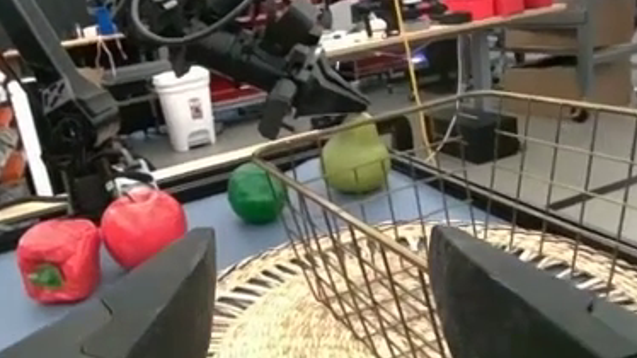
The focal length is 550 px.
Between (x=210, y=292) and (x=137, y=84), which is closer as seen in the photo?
(x=210, y=292)

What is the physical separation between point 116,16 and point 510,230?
44.0cm

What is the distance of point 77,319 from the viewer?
0.07 metres

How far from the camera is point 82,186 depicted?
0.63 metres

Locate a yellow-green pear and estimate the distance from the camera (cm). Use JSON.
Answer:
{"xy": [355, 162], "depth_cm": 60.5}

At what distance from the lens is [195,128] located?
11.838ft

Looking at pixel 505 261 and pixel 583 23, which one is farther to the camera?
pixel 583 23

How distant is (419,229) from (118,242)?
0.902 ft

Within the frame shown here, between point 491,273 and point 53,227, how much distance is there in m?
0.47

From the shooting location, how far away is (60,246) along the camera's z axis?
457mm

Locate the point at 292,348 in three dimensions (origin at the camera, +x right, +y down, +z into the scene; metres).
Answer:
(-0.019, 0.112, 0.373)

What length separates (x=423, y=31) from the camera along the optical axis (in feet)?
8.80

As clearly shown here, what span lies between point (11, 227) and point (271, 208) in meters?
0.31

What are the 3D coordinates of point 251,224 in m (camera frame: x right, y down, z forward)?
(-0.072, 0.047, 0.583)

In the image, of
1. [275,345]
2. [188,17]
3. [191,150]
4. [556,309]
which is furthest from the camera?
[191,150]

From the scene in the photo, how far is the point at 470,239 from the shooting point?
99 mm

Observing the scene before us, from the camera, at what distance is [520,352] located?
0.08m

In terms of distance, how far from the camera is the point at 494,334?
8.4cm
